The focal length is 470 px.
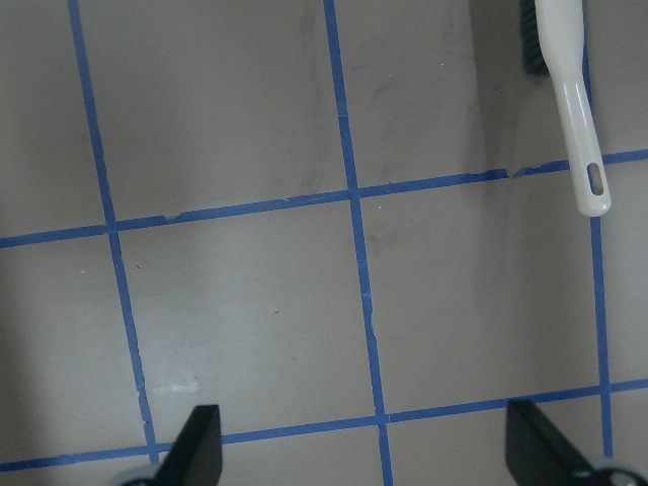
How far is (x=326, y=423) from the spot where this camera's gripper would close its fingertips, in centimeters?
36.5

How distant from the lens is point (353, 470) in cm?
50.5

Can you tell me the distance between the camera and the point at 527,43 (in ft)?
1.483

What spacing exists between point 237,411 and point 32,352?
0.222 m

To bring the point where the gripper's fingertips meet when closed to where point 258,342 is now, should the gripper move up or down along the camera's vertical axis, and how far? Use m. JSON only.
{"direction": "down", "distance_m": 0.047}

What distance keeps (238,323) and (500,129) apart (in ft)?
1.078

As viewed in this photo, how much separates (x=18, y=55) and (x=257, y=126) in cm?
23.8

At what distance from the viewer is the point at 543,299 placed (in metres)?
0.483

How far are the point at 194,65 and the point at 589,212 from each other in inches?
14.95

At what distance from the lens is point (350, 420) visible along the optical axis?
19.59 inches

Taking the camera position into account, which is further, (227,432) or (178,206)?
(227,432)

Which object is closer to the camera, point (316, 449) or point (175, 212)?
point (175, 212)

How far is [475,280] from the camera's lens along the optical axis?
1.574 feet

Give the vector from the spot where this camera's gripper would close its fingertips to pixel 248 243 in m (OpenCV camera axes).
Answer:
(-0.093, -0.056, 0.314)

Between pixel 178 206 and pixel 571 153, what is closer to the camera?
pixel 571 153

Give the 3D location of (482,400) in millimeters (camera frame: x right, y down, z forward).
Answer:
(161, 170, 496)

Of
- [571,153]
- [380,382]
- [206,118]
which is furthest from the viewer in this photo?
[380,382]

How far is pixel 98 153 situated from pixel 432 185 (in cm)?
33.2

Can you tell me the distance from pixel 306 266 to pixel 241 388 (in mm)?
147

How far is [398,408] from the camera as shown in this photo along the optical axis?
1.628ft

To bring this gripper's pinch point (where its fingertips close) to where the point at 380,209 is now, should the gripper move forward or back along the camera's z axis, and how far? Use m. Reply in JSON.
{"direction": "forward", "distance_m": 0.311}

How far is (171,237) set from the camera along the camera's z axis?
1.548 feet

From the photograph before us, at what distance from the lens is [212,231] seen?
47.1 cm

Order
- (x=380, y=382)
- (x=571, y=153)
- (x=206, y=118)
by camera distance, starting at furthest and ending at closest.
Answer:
(x=380, y=382)
(x=206, y=118)
(x=571, y=153)

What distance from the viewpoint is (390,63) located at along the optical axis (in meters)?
0.453

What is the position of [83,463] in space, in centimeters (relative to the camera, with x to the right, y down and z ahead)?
(-26.6, 24.1, 50.3)

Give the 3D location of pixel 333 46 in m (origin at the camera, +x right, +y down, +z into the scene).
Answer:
(0.003, -0.187, 0.451)
